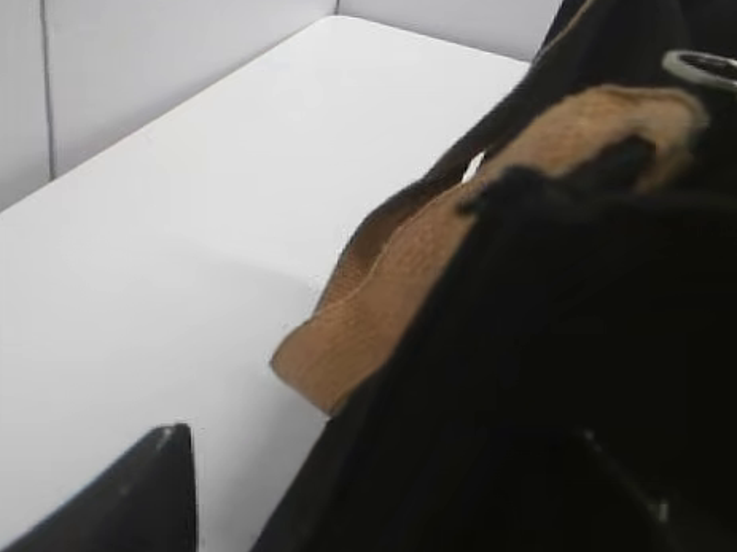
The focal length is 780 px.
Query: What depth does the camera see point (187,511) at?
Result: 11.3 centimetres
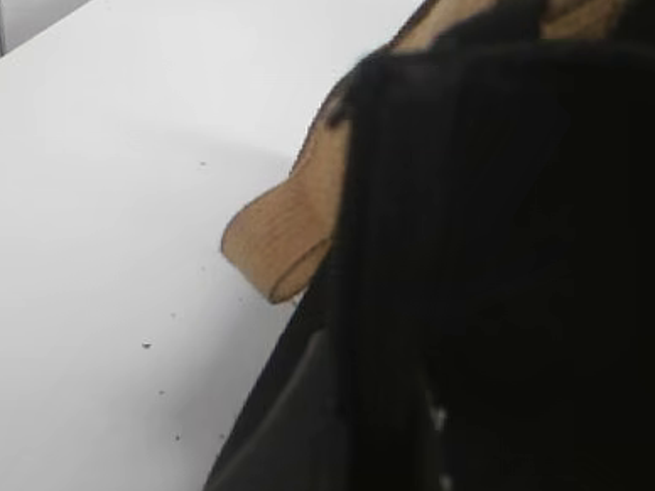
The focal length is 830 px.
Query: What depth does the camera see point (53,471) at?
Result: 36.1 centimetres
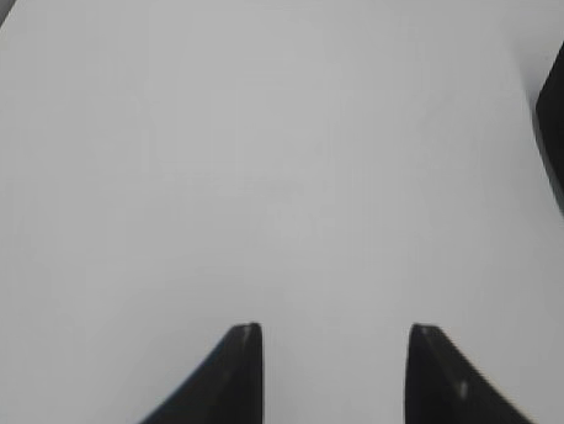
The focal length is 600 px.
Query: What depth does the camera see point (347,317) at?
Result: 36.4 centimetres
